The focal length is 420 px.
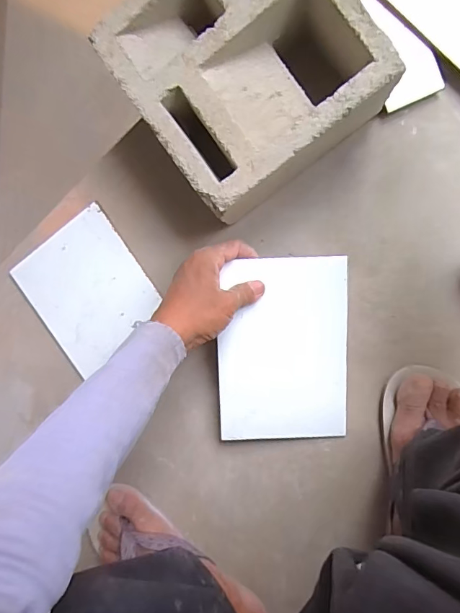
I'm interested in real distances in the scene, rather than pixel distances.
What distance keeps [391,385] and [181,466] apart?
0.26m

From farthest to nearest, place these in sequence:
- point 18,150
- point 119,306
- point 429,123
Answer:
1. point 18,150
2. point 119,306
3. point 429,123

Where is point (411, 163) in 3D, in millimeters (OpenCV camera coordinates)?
(184, -145, 428)

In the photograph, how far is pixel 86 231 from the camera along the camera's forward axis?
1.591ft

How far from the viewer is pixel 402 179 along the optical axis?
17.00 inches

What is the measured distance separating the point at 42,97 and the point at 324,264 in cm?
50.2

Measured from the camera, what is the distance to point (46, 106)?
629 mm

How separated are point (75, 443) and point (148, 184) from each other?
0.31 meters

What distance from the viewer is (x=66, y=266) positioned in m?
0.49

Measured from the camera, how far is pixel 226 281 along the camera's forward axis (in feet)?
1.37

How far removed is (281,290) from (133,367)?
0.18 m

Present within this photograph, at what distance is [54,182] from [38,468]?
1.676 ft

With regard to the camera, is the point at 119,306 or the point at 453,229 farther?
the point at 119,306

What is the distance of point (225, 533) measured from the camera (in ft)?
1.64

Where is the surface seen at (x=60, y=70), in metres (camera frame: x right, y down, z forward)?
(-0.248, -0.345, 0.615)

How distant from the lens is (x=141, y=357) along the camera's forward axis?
0.32 metres

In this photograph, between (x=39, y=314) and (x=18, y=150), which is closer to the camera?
(x=39, y=314)

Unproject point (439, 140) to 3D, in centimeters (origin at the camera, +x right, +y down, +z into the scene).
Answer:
(20.9, -16.5, 42.0)

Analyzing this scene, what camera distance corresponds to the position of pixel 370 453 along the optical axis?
466 mm

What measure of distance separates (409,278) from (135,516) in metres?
0.41

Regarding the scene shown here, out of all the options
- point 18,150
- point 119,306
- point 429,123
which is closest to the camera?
point 429,123

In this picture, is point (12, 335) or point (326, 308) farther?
point (12, 335)

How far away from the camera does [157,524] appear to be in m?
0.49
